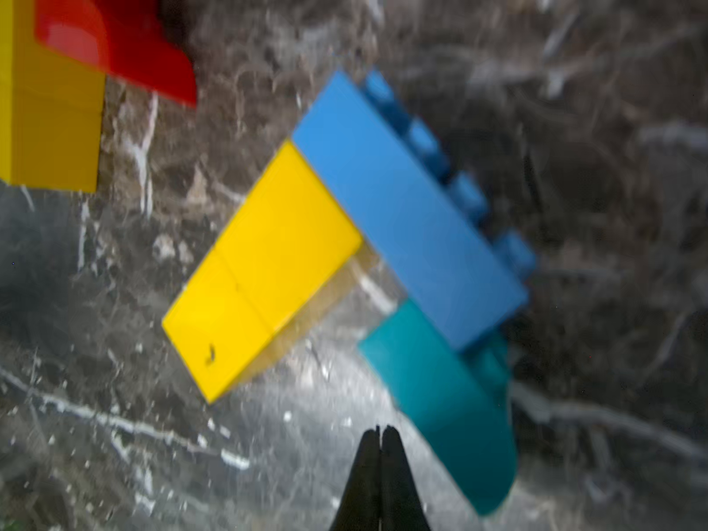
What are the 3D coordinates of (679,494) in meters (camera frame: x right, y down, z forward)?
(0.088, 0.057, 0.072)

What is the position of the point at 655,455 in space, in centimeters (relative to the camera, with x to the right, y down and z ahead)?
(8.2, 4.8, 7.4)

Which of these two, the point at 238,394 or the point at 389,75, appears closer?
the point at 389,75

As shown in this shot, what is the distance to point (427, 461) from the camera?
104mm

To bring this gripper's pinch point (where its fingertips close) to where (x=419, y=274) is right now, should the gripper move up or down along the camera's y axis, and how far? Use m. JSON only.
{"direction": "up", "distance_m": 0.051}

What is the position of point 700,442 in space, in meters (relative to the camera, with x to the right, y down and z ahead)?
(0.090, 0.043, 0.069)

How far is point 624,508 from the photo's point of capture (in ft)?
0.26

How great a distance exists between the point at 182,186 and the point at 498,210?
0.443 feet

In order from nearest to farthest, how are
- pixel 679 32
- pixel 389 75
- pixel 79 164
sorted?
pixel 679 32 < pixel 389 75 < pixel 79 164

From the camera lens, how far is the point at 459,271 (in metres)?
0.06

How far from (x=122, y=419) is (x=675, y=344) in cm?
26.1

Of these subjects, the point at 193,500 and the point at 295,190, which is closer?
the point at 295,190

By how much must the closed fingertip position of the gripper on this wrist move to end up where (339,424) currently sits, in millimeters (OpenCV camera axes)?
(-13, 7, 25)

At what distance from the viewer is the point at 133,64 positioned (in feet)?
0.36

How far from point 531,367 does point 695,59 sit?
3.16 inches

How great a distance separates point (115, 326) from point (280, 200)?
6.35 inches

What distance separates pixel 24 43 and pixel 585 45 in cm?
20.3

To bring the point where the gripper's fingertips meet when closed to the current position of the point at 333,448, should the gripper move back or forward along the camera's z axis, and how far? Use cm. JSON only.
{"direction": "forward", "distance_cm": 2.8}

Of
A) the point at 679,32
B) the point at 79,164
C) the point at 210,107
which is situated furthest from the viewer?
the point at 79,164

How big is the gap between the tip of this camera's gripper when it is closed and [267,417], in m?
0.06

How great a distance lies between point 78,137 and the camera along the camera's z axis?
6.22 inches

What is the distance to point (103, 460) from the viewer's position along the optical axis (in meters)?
0.20

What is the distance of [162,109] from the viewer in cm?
14.3

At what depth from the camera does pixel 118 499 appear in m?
0.20

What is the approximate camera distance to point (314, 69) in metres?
0.11

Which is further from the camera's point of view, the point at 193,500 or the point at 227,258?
the point at 193,500

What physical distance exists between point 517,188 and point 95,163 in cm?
20.2
